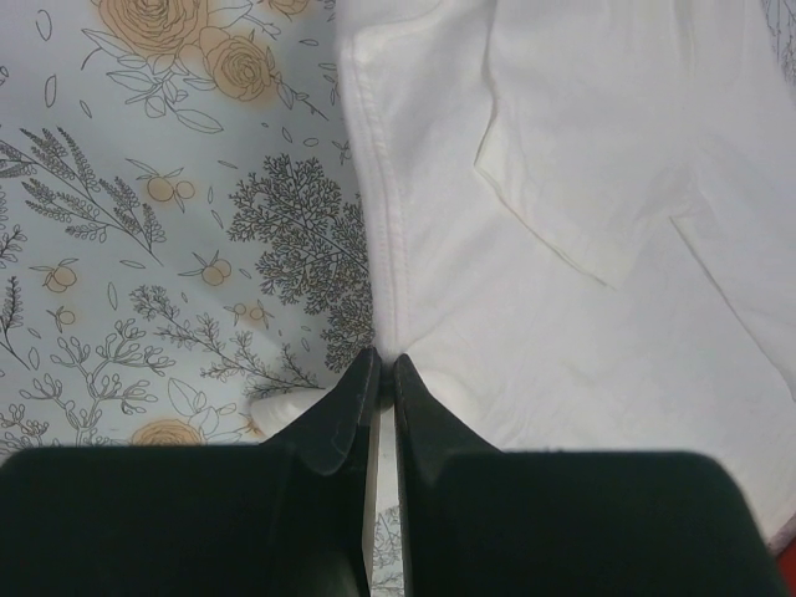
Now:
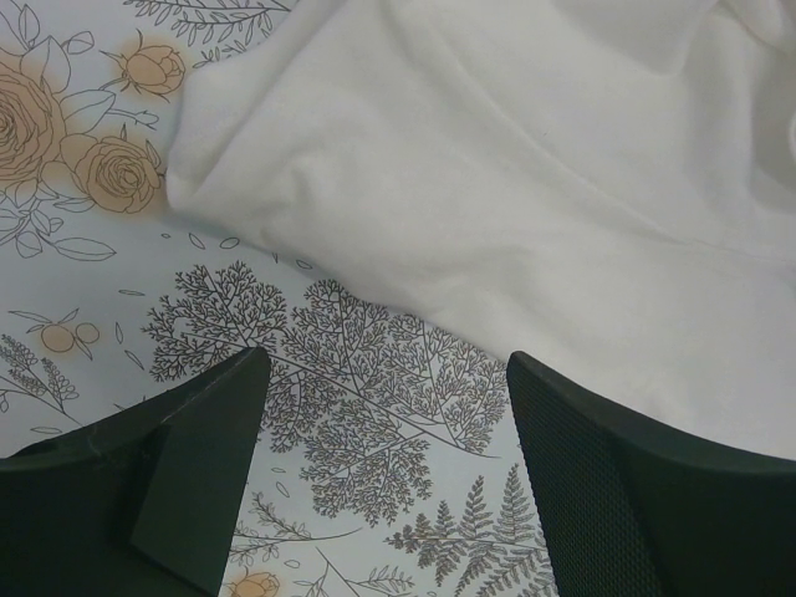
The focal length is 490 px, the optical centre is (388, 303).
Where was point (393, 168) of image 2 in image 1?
[446, 113]
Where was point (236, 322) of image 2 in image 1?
[302, 205]
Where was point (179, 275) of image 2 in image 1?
[268, 158]
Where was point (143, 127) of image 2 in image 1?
[268, 36]
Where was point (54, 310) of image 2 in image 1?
[163, 165]
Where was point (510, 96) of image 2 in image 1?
[525, 82]
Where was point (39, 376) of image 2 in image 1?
[137, 217]
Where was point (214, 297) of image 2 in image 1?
[290, 182]
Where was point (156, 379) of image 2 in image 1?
[230, 238]
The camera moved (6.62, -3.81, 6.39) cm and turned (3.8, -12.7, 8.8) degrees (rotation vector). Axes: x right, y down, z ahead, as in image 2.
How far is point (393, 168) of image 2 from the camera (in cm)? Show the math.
In image 1: (446, 113)
Lens distortion: small
With the camera's turn undone = (446, 113) rotated by (-3.8, 12.7, -8.8) degrees = (529, 127)
Shift in x = 529 - 393 = 136 px
Pixels from centre = 529 - 388 = 141 px
Depth = (focal length · move right - pixels from centre · move ahead) / shift = (490 · 6.62 - 141 · 6.39) / 136 = (3243.8 - 900.99) / 136 = 2342.81 / 136 = 17.2 cm
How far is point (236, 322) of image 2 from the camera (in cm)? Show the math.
In image 1: (302, 205)
Lens distortion: small
With the camera's turn undone = (302, 205) rotated by (-3.8, 12.7, -8.8) degrees = (400, 245)
Shift in x = 400 - 236 = 164 px
Pixels from centre = 400 - 388 = 12 px
Depth = (focal length · move right - pixels from centre · move ahead) / shift = (490 · 6.62 - 12 · 6.39) / 164 = (3243.8 - 76.68) / 164 = 3167.12 / 164 = 19.3 cm
